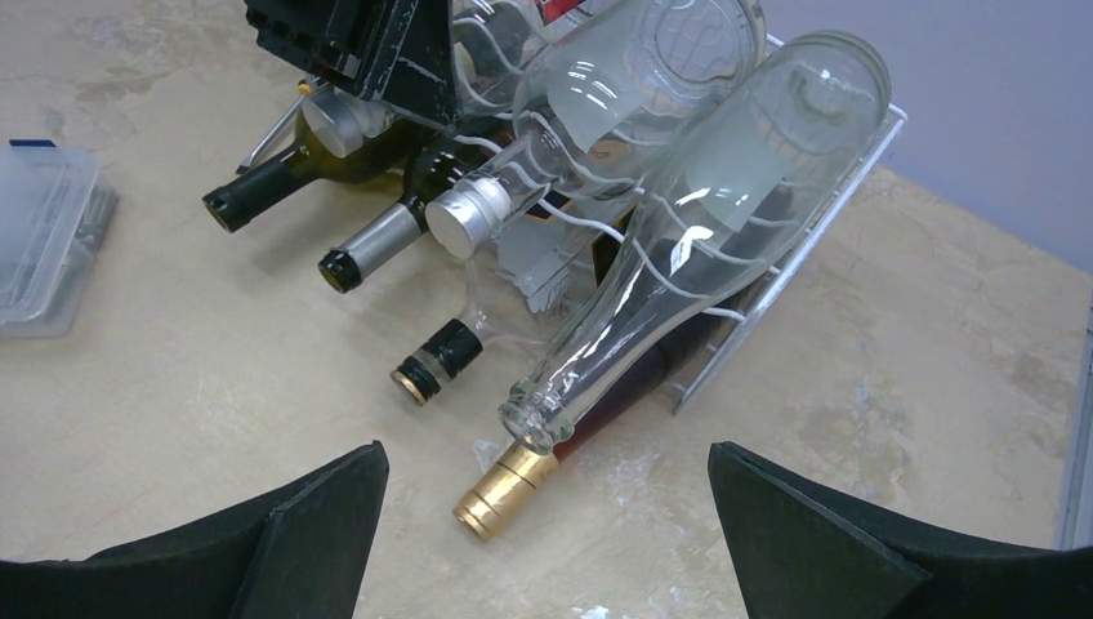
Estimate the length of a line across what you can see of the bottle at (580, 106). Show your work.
True size ~ 8.8 cm
Opposite edges: (535, 60), (645, 172)
Apparent size = sqrt((645 - 535)**2 + (172 - 60)**2) = 157 px
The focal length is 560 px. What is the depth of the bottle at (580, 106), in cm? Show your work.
Depth = focal length * true size / apparent size = 560 * 8.8 / 157 = 31.4 cm
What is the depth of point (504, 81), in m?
0.406
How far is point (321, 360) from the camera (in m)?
0.390
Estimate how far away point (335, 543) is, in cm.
11.0
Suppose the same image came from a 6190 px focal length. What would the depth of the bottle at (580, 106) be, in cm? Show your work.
Depth = focal length * true size / apparent size = 6190 * 8.8 / 157 = 347.0 cm
